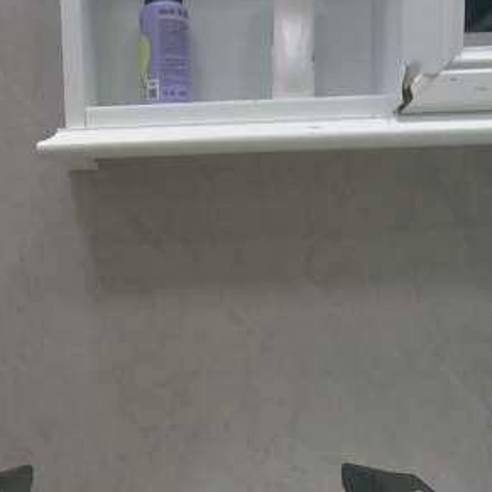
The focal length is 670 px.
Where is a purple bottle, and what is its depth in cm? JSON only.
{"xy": [164, 19], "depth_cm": 56.3}
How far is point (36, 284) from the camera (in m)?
0.668
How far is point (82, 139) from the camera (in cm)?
53.2
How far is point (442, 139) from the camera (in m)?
0.522
